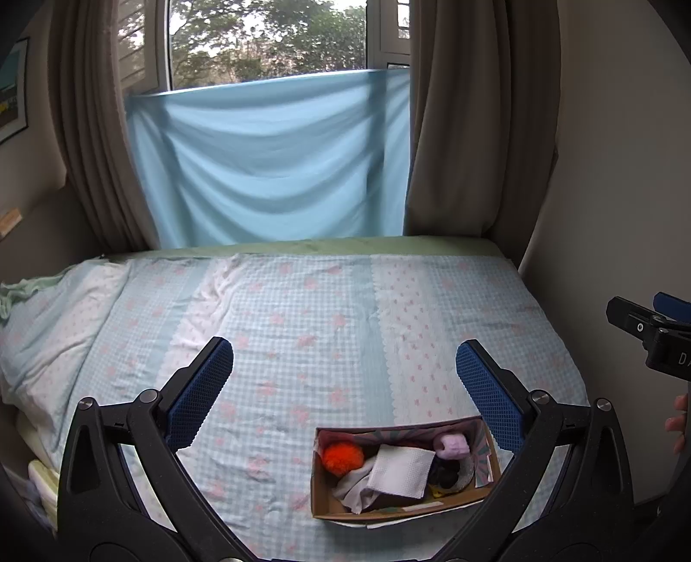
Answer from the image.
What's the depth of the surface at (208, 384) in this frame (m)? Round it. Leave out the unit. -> 0.09
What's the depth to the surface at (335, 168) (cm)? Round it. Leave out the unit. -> 105
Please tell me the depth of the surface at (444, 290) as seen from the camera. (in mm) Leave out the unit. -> 773
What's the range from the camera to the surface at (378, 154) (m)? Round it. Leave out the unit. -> 1.02
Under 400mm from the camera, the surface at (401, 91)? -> No
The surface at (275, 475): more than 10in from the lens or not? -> Yes
